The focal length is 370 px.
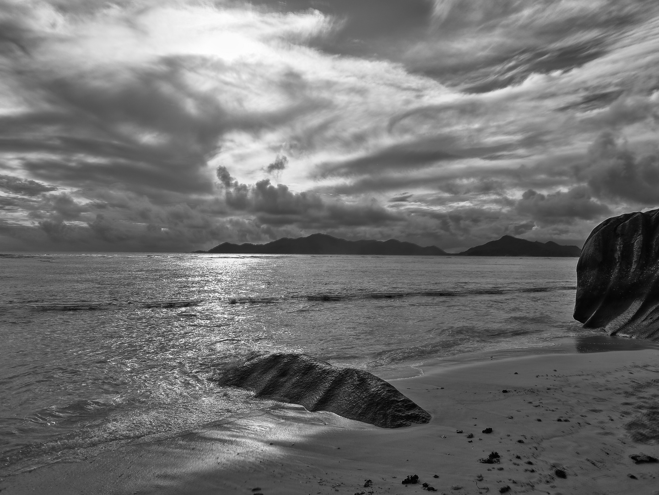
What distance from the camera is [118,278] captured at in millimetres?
37120

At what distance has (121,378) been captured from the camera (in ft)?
27.9

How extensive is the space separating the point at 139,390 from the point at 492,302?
2051cm

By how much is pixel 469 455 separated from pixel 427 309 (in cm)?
1571

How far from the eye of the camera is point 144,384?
8135 mm

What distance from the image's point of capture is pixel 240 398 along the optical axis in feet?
23.8

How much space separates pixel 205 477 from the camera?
4.37 meters

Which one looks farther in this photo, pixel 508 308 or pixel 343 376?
pixel 508 308

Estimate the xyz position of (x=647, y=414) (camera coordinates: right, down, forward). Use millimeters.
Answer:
(4703, 2475, 5347)

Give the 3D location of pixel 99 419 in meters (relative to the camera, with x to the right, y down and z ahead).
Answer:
(-3.95, 2.96, 6.42)

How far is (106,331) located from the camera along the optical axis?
13.8 metres

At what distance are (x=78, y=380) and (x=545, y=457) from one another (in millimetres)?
9117

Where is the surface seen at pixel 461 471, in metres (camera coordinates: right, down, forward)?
(1.50, 2.53, 4.12)

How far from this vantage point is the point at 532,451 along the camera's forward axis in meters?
4.49

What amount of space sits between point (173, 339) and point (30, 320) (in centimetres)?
810

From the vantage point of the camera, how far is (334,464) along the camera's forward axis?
4.54 meters

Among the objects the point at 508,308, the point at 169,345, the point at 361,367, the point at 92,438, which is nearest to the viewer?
the point at 92,438

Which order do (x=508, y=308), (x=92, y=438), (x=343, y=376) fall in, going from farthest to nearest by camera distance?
(x=508, y=308), (x=343, y=376), (x=92, y=438)

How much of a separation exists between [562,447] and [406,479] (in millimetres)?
2192

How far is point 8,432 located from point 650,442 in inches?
362

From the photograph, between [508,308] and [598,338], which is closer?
[598,338]

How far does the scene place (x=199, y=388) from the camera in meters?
7.91

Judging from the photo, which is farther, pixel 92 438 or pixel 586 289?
pixel 586 289
